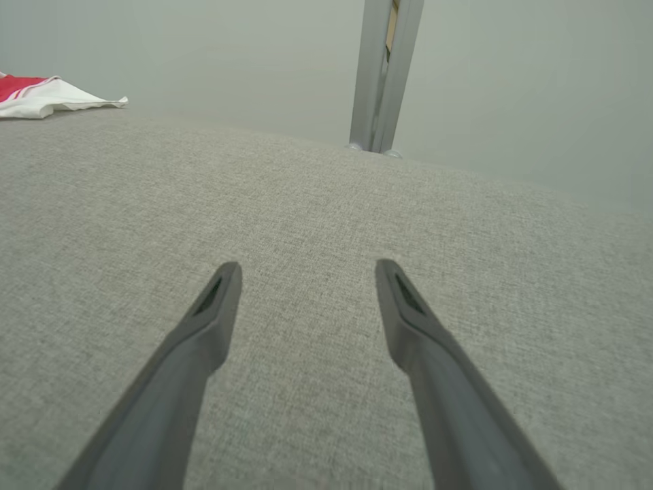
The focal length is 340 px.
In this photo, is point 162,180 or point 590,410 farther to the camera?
point 162,180

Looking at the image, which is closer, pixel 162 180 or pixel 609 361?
pixel 609 361

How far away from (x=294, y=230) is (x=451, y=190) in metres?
0.126

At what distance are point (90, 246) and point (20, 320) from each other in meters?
0.047

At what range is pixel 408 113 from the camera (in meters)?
0.544

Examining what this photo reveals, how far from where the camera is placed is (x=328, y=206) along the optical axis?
0.681ft

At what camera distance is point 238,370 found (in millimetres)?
121

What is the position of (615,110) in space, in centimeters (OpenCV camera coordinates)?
(37.9, -17.7, 45.9)

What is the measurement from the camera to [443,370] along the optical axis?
0.073m

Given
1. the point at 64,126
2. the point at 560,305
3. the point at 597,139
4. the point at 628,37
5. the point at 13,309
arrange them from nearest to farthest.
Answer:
the point at 13,309 < the point at 560,305 < the point at 64,126 < the point at 628,37 < the point at 597,139

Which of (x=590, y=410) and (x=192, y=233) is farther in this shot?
(x=192, y=233)

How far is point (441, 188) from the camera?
0.246 m

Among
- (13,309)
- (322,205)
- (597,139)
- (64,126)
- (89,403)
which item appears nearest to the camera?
(89,403)

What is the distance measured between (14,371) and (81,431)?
4.0cm

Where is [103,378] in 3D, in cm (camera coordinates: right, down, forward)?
(-8.1, 4.9, 11.3)

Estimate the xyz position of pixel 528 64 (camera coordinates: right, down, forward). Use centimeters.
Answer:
(26.6, -23.7, 45.7)

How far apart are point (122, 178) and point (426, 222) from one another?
198 millimetres

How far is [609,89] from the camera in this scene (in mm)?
447

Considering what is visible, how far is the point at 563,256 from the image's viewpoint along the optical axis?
194 mm

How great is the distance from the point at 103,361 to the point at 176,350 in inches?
2.80

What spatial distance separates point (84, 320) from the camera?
0.422 ft

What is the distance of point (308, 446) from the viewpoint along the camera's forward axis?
4.15 inches

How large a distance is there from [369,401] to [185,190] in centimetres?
16.4
